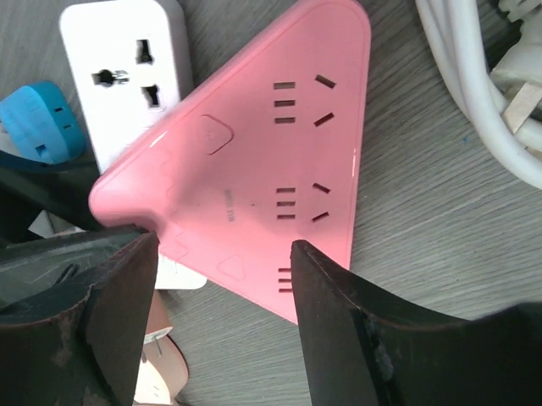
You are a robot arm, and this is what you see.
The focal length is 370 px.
**How much distance separates the camera from the blue adapter?
A. 253 mm
B. 459 mm**
A

**Tell me how much farther the gripper must advance to line up with the pink triangular power strip @ (268, 144).
A. 12 mm
B. 24 mm**
B

**what's the forward distance to the white power strip @ (124, 59) from the fingertips along the approach axis
A. 108 mm
B. 168 mm
C. 70 mm**
C

**In the approach direction, what's the distance between the fingertips and the peach plug?
A. 18 mm
B. 38 mm**
A

